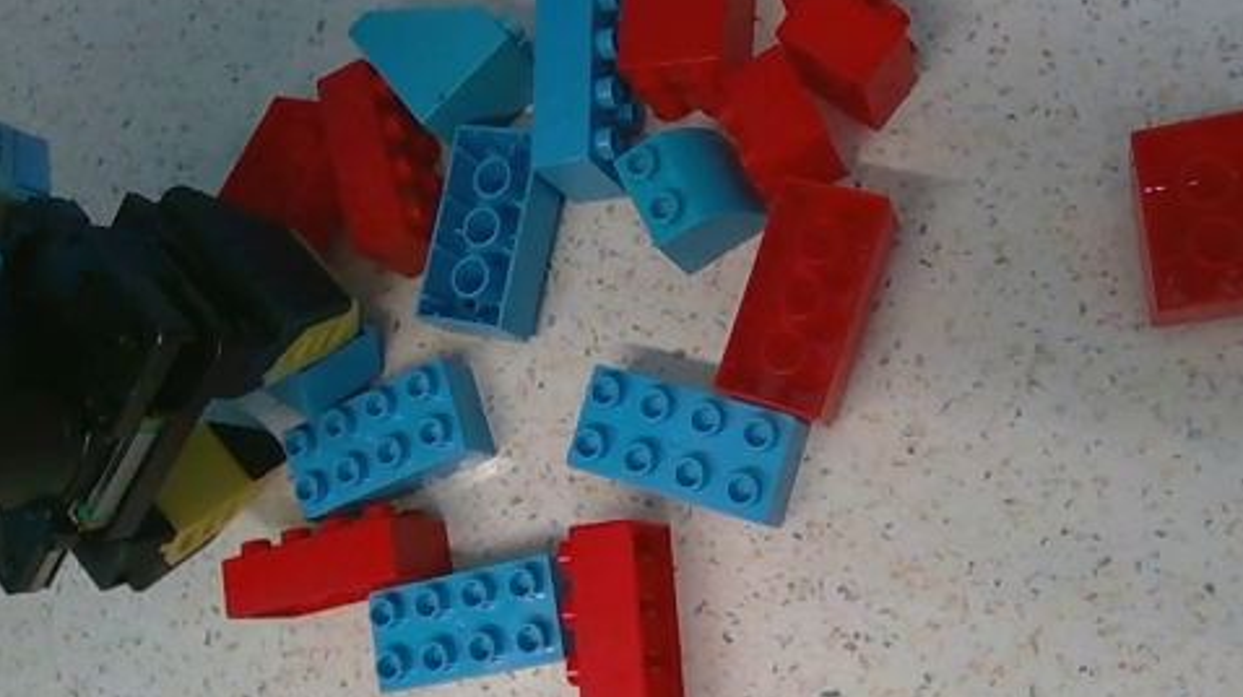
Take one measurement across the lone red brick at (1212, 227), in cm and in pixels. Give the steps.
True size ≈ 5.0 cm
Endpoints: (1193, 121), (1228, 315)
Apparent size = √((1228 - 1193)² + (315 - 121)²) = 197 px
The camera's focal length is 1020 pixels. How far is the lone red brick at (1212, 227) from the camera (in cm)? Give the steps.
Depth = focal length · true size / apparent size = 1020 · 5.0 / 197 = 25.9 cm
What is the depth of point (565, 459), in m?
0.322
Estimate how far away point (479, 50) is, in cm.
31.4
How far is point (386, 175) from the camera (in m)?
0.320
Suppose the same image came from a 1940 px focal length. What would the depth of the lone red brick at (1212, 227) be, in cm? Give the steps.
Depth = focal length · true size / apparent size = 1940 · 5.0 / 197 = 49.2 cm
